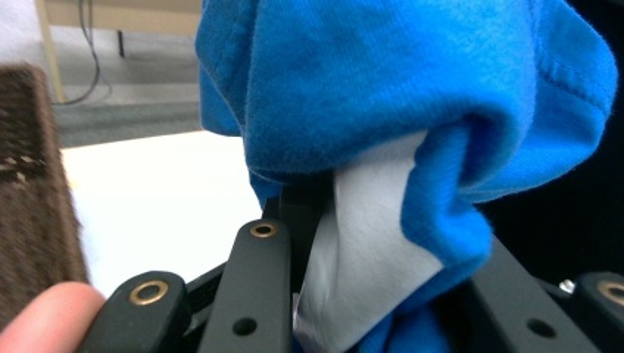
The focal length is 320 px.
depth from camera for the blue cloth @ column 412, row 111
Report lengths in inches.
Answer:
The depth is 1.8 inches.
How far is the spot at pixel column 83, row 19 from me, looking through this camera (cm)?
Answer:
110.0 centimetres or so.
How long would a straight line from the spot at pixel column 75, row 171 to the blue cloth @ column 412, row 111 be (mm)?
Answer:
roughly 396 millimetres
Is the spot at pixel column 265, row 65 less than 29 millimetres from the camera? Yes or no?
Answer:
no
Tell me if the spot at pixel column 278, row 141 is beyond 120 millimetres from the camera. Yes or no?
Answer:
no
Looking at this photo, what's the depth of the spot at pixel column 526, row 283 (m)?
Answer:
Somewhere near 0.060 metres.
